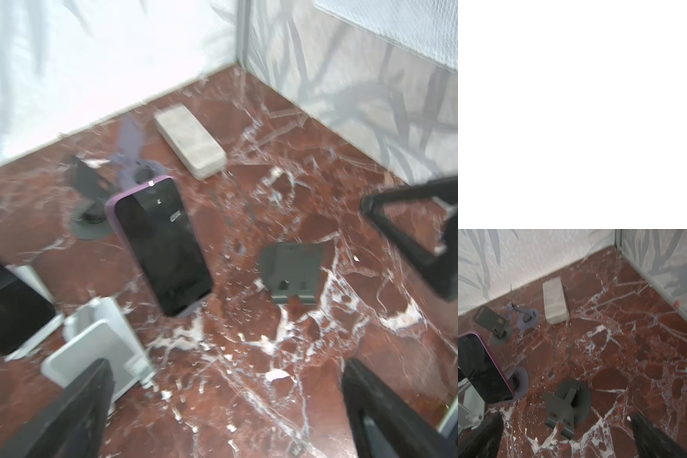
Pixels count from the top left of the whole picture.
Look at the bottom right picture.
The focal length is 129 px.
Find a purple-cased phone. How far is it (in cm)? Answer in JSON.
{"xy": [480, 365], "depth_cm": 23.9}
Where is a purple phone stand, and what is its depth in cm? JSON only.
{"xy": [520, 381], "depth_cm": 33.2}
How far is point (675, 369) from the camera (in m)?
0.251
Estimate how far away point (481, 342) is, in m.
0.220
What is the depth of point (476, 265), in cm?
49.0
